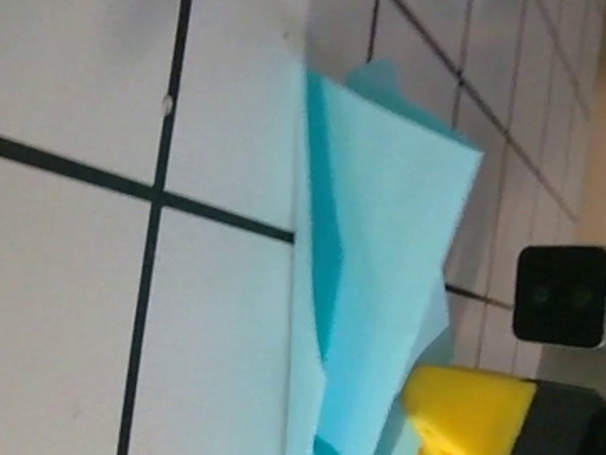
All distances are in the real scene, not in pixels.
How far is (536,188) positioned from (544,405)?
1.046 feet

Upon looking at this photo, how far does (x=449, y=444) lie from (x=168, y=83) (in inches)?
5.41

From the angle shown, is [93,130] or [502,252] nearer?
[93,130]

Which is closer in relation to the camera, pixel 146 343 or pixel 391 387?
pixel 146 343

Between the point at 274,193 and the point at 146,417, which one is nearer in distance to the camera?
the point at 146,417

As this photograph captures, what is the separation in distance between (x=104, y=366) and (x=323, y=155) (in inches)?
3.90

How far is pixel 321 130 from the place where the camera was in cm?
20.9

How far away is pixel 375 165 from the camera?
0.200m

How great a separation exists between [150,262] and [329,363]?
7.9cm

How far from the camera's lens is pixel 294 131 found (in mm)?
206

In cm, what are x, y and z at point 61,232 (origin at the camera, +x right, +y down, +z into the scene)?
(-4.9, 0.1, 13.0)

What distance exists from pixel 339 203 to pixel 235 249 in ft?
0.130

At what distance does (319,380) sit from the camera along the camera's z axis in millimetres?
209

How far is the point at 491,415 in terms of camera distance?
20.9cm

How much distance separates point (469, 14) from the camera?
0.342m

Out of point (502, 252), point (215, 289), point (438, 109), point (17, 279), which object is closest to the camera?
point (17, 279)

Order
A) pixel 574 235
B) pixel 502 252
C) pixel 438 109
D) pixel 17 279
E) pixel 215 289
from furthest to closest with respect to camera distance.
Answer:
pixel 574 235
pixel 502 252
pixel 438 109
pixel 215 289
pixel 17 279

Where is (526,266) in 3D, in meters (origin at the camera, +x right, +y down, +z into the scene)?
(0.095, 0.017, 0.296)

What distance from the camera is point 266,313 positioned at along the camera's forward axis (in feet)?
0.649

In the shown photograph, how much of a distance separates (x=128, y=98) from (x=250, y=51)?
5.0cm

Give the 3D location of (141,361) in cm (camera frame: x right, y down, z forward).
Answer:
(-3.8, 3.1, 15.1)

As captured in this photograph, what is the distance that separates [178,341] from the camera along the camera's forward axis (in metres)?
0.163

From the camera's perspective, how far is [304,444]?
210mm
